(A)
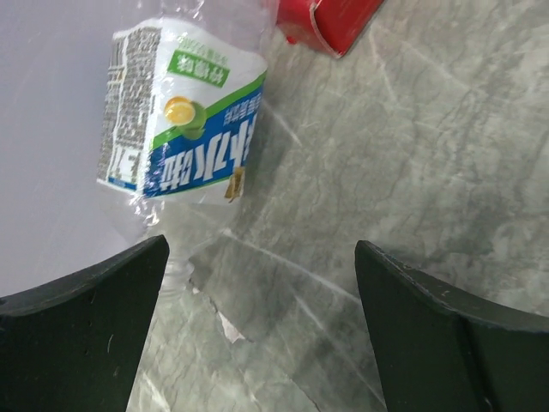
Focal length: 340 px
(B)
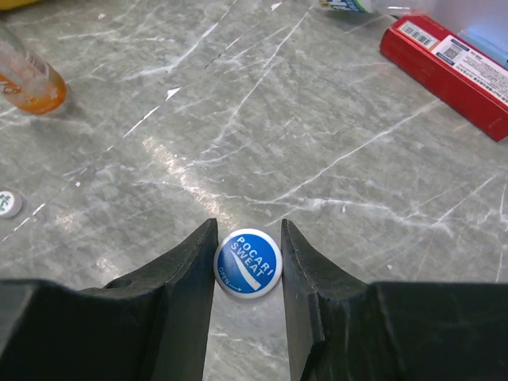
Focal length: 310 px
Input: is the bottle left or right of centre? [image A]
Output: left
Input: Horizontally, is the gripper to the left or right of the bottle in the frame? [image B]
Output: right
